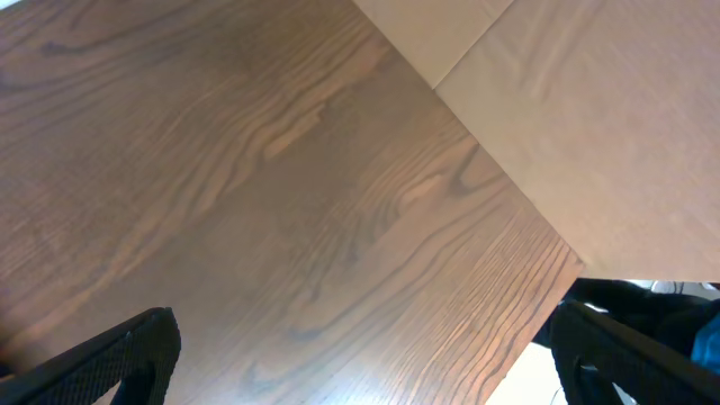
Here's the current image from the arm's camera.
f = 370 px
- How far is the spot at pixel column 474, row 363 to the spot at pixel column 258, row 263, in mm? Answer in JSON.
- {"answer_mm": 330}
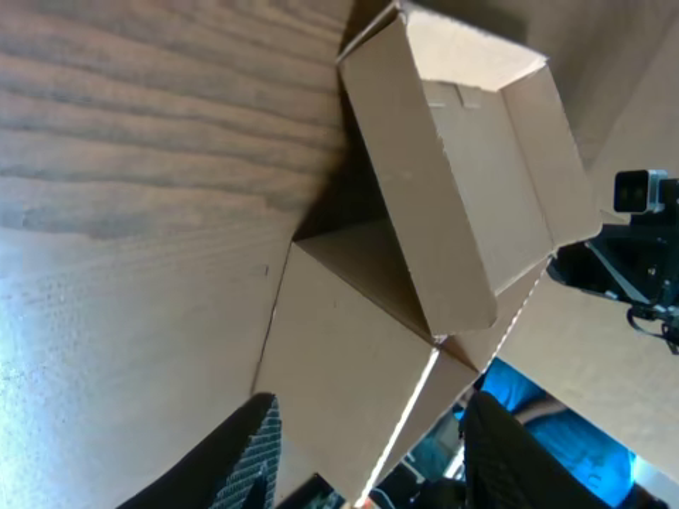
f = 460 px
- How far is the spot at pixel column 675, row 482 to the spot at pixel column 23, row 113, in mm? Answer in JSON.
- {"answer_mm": 1137}
